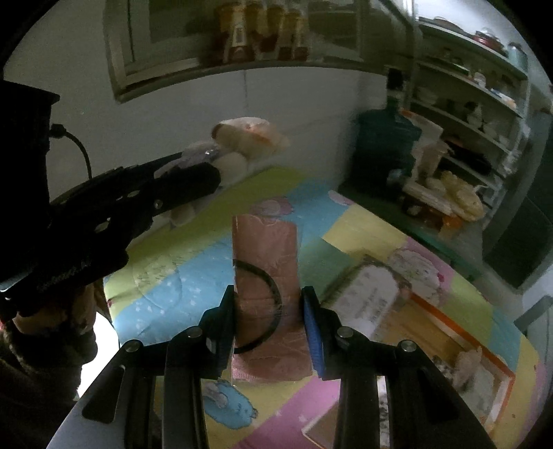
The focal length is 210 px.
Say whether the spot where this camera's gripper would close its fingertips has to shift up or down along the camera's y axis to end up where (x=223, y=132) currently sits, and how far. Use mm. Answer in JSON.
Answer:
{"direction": "up", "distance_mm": 107}

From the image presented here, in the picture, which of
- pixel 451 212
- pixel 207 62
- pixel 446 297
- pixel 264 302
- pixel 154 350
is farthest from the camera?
pixel 451 212

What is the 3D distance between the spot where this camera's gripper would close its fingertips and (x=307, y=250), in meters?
0.139

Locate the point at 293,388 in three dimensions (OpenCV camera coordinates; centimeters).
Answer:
(2.5, 17.9, 20.2)

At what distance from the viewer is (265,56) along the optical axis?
1.120 feet

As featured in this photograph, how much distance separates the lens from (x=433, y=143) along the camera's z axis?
0.842 metres

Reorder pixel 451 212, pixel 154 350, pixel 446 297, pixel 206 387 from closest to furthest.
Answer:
pixel 154 350
pixel 206 387
pixel 446 297
pixel 451 212

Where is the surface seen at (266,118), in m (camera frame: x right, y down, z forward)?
(-0.013, -0.285, 0.461)

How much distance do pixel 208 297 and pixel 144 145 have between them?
0.277 metres

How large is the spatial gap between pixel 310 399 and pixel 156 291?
274 millimetres

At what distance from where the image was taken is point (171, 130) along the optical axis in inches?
12.54

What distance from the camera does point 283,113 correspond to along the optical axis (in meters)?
0.486

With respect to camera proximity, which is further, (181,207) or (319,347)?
(181,207)

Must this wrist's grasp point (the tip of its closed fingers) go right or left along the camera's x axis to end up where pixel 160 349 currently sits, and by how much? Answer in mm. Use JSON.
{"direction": "left", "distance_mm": 46}

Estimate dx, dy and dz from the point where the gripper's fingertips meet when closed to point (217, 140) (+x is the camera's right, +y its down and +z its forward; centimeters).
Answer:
(-3.9, -10.3, 0.5)

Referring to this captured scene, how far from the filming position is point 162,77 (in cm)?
24.8

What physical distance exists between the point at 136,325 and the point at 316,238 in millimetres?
297

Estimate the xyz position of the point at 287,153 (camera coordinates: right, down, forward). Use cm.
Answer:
(4.5, -24.1, 58.6)

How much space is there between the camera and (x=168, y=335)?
0.250 m

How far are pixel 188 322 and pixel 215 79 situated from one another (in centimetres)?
42.3

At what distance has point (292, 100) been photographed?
1.576 ft

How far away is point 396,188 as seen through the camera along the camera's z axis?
2.703 feet

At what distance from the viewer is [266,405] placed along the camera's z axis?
0.618ft

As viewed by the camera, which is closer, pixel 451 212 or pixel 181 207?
pixel 181 207

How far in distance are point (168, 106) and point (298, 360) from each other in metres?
0.396

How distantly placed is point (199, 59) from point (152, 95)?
0.155m

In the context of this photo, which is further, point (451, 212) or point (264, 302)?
point (451, 212)
